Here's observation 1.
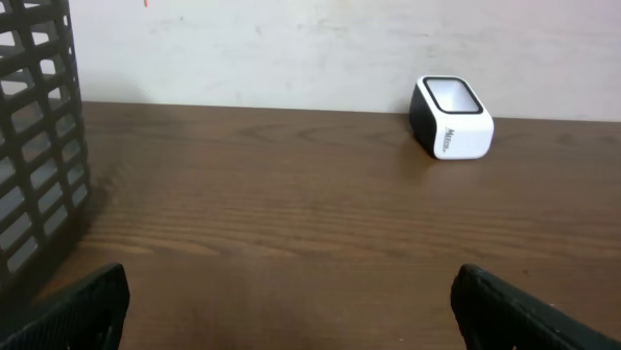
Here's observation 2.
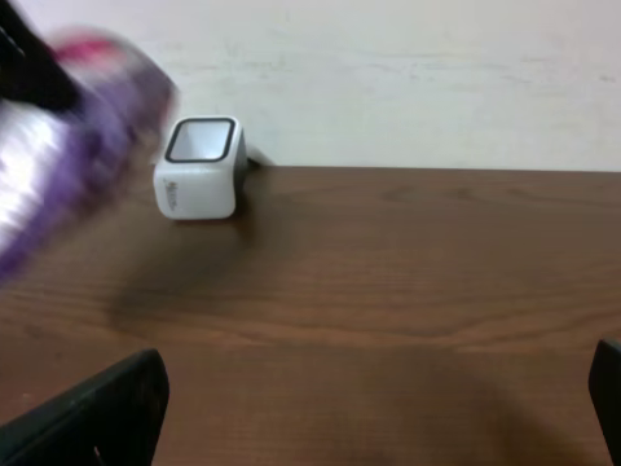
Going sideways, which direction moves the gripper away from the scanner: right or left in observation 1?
left

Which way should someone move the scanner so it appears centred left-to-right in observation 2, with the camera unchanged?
right

